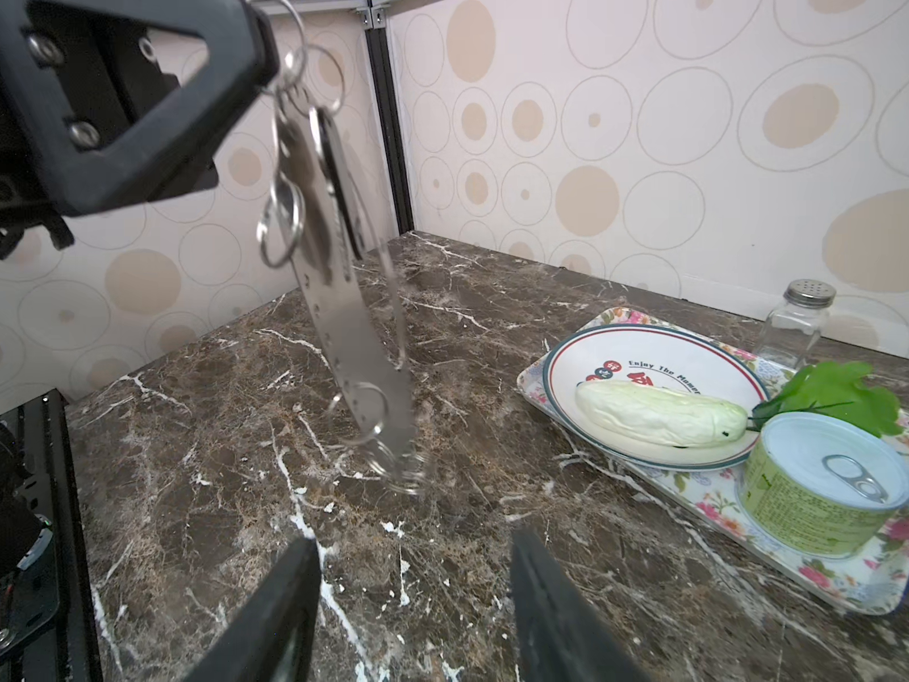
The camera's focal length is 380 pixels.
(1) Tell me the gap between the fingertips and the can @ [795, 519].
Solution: Around 31.8 cm.
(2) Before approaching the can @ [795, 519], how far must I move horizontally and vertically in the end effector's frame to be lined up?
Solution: Right: 26.2 cm; down: 13.3 cm.
